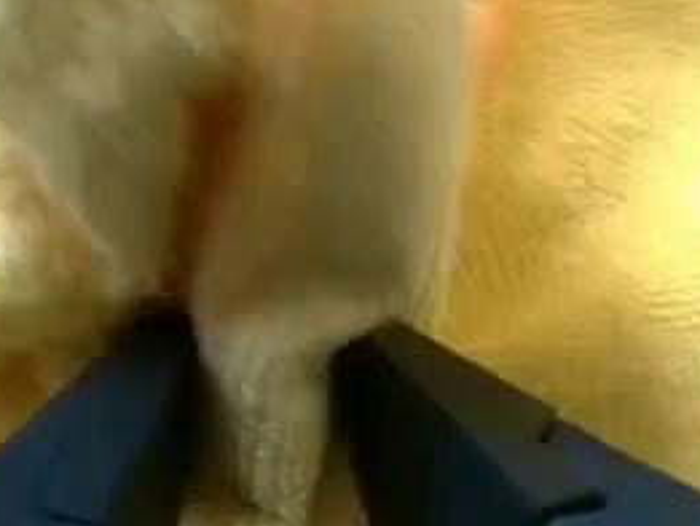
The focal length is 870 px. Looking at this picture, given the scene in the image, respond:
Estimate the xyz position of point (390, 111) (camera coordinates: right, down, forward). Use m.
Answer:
(0.004, -0.016, 0.092)

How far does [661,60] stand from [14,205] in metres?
0.10

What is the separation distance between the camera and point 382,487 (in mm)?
95

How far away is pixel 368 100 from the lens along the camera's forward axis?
9.0 centimetres

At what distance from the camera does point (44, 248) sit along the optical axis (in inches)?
3.50

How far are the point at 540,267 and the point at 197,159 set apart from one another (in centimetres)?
5.4

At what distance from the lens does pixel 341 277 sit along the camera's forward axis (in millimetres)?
95

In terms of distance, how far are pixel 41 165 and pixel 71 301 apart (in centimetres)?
1.5

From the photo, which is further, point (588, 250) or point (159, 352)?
point (588, 250)

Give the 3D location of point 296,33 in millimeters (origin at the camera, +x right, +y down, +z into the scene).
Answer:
(-6, -23, 87)

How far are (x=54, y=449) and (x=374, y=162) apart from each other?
0.144 ft

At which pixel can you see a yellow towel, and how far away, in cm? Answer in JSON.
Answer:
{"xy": [258, 288], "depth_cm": 9.3}

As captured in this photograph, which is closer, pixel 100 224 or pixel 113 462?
pixel 113 462

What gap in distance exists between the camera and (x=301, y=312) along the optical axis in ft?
0.31

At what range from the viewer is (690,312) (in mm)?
120

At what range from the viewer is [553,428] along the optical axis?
78 mm

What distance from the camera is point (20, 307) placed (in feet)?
0.29

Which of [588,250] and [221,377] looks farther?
[588,250]
